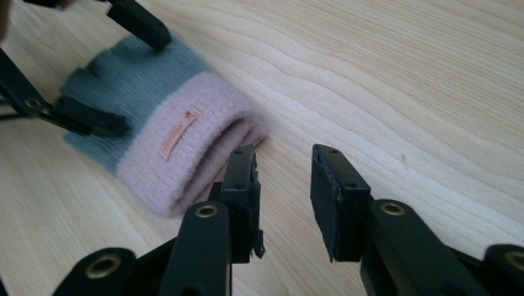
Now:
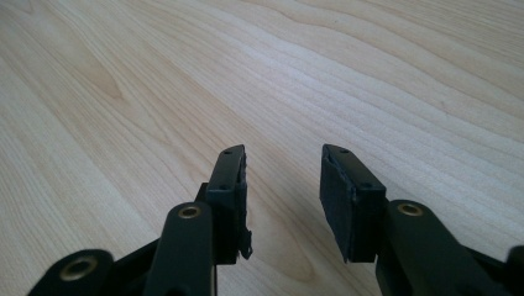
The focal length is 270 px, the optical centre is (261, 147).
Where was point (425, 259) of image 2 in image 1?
on the gripper
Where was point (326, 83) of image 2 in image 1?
[308, 132]
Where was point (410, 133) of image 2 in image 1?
[375, 181]
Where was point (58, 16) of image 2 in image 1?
[77, 52]
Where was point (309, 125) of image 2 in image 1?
[292, 168]
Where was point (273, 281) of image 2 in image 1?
out of view
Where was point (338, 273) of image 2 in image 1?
out of view
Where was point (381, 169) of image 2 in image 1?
hidden
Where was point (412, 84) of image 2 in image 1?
[379, 138]
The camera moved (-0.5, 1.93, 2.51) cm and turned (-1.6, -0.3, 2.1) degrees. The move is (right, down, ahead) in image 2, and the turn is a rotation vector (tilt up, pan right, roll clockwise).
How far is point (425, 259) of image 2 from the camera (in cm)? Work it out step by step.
In image 1: it moves with the camera, so can't triangulate
Estimated depth ≈ 5.2 cm
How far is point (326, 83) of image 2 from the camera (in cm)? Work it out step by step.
In image 1: (308, 132)
Lens distortion: small
Corrected for the turn = (308, 132) rotated by (1.6, 0.3, -2.1) degrees = (309, 123)
Parallax in y = 123 − 83 = 40 px
Pixels from centre = 123 − 147 = -24 px
Depth = (focal length × move down − pixels from centre × move ahead) / parallax = (270 × 1.93 − (-24) × 2.51) / 40 = (521.1 − (-60.24)) / 40 = 581.34 / 40 = 14.5 cm
